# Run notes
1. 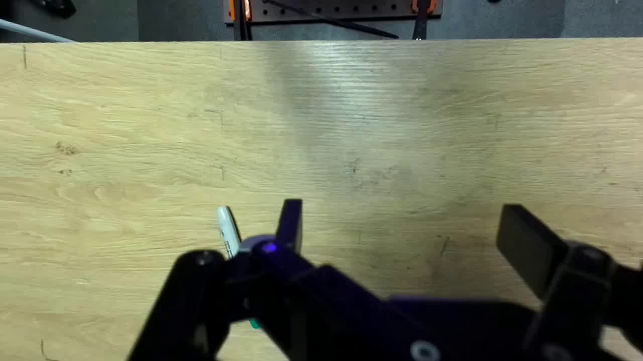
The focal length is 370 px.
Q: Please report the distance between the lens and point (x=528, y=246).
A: 136 millimetres
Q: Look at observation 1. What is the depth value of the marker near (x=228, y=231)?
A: 408 millimetres
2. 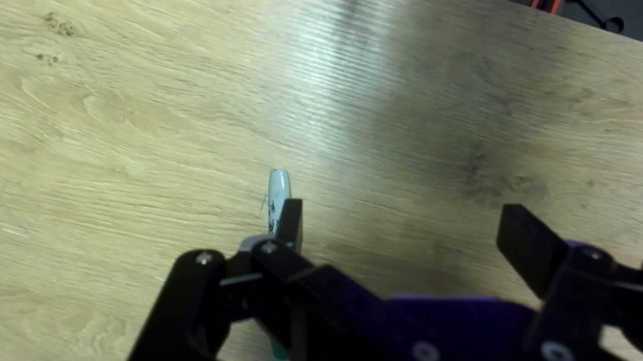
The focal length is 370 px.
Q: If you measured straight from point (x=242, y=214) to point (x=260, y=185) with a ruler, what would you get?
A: 26 millimetres
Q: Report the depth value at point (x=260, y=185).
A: 286 millimetres
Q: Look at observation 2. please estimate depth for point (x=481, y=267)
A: 285 millimetres
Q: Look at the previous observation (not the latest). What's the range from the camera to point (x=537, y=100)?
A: 345 millimetres
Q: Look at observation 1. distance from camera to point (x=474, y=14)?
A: 1071 millimetres
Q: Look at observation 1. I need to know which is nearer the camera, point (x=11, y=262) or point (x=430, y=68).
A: point (x=430, y=68)
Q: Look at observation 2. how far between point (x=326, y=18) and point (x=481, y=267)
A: 226 millimetres
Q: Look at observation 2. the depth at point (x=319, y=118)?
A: 283 millimetres
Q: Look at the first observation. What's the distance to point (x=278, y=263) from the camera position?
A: 107 millimetres
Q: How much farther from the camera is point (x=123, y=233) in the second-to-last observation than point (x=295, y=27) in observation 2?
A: 152 millimetres
